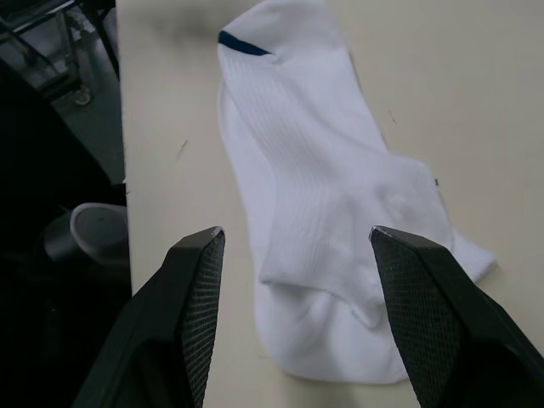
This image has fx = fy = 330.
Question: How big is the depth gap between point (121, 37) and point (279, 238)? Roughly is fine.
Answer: Subtracting the depth of point (279, 238) from that of point (121, 37) gives 15 centimetres.

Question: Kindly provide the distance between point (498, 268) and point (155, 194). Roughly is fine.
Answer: As the crow flies, point (498, 268) to point (155, 194) is 18 centimetres.

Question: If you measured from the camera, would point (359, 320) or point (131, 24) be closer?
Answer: Comparing how far point (359, 320) and point (131, 24) are from the camera, the nearer is point (359, 320).

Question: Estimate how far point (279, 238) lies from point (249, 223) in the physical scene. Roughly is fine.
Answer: The distance separating point (249, 223) and point (279, 238) is roughly 2 centimetres.

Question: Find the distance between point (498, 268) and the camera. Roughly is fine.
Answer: The picture puts point (498, 268) at a depth of 13 centimetres.

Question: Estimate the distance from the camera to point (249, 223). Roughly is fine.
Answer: The camera's distance to point (249, 223) comes out to 17 centimetres.

